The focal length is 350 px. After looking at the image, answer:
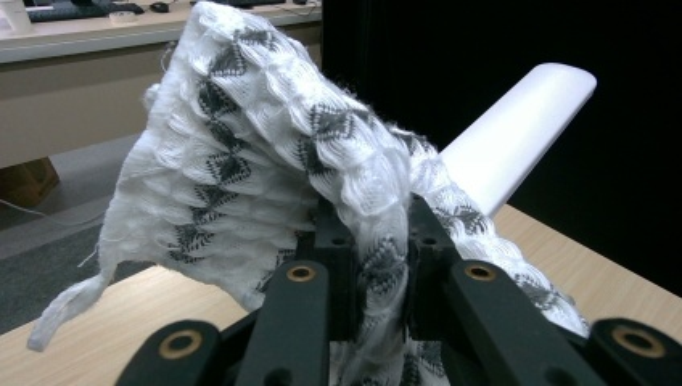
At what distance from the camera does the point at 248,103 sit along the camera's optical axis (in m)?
0.09

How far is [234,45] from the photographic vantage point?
8.5cm

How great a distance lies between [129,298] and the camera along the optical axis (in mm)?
468

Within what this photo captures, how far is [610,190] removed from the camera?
1.08 meters

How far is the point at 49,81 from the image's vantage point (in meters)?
1.21

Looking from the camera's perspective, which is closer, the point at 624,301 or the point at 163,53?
the point at 624,301

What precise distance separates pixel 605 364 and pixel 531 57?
1255mm

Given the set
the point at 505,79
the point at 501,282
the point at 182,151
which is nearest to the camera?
the point at 501,282

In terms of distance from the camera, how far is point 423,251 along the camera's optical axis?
76 millimetres

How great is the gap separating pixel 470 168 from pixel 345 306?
0.10m

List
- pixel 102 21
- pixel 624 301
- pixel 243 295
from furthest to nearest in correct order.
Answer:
1. pixel 102 21
2. pixel 624 301
3. pixel 243 295

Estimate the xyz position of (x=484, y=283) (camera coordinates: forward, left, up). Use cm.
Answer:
(6.6, -2.7, -1.7)

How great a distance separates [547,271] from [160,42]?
4.886 ft

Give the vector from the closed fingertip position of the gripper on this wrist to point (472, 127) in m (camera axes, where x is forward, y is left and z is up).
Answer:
(0.066, -0.058, 0.041)

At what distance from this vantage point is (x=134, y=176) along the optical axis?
0.305 ft

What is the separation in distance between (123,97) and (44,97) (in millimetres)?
244

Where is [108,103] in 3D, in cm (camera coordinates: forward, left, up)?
(136.4, 91.5, 35.3)

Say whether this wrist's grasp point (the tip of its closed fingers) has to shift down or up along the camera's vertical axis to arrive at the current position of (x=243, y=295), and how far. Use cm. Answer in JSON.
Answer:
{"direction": "down", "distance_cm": 2.6}

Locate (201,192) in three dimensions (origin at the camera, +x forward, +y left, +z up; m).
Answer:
(0.095, 0.038, 0.000)

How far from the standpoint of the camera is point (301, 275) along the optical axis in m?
0.07

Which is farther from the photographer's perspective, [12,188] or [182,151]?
[12,188]

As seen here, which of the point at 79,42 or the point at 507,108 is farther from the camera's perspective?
the point at 79,42

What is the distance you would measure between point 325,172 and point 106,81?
5.193 ft

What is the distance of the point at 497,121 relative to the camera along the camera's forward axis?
0.581 feet

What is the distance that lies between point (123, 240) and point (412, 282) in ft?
0.27

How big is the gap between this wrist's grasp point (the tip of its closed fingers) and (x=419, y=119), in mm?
1480

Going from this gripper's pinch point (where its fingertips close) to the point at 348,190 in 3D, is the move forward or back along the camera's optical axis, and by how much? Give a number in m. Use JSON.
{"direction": "back", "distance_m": 0.036}
